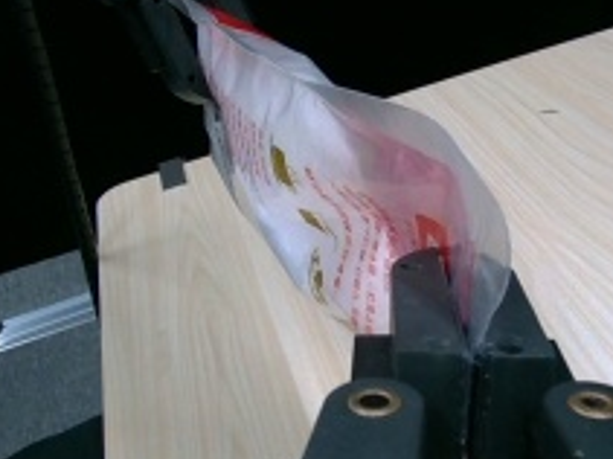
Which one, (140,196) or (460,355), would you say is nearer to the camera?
(460,355)

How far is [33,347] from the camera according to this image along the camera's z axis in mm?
1377

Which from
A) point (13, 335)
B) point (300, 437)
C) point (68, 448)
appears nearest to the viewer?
point (300, 437)

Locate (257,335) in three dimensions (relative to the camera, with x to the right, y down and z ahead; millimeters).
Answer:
(-29, 65, 389)

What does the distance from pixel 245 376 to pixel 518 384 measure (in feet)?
0.996

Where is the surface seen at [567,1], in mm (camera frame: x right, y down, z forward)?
(594, -520, 1392)

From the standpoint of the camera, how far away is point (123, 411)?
368 millimetres

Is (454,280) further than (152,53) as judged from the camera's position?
No

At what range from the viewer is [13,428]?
1.220 meters

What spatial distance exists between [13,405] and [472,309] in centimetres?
135.4

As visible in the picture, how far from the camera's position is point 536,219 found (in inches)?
16.23

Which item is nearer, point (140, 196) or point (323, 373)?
point (323, 373)

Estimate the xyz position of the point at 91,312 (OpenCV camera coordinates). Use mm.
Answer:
(-447, 177, 1396)

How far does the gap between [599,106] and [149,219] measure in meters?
0.378

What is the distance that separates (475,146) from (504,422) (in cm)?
44.5

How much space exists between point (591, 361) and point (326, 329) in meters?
0.152

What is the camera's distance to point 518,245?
15.60 inches

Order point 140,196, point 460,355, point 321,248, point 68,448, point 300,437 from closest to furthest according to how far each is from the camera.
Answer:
point 460,355 → point 321,248 → point 300,437 → point 68,448 → point 140,196

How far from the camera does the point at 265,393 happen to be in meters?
0.351

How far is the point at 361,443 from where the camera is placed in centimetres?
6.3

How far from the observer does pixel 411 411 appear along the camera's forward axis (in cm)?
6.8

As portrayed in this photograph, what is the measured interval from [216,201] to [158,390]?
7.27 inches

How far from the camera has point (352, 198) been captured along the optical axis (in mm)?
148
